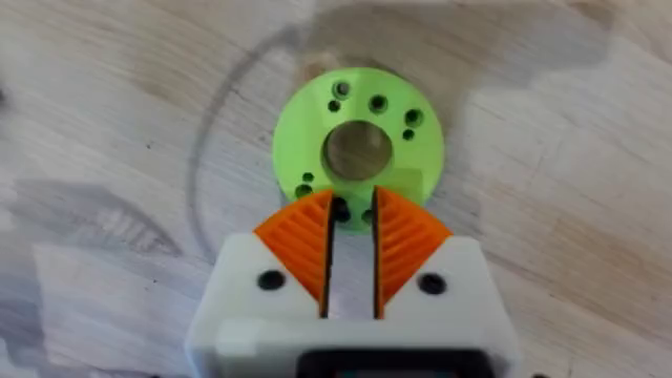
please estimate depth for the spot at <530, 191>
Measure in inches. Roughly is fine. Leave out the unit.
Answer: 9
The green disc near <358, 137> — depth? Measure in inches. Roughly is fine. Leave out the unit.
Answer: 8
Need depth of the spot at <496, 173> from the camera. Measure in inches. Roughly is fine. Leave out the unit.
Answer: 9
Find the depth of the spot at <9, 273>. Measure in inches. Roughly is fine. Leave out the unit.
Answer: 10
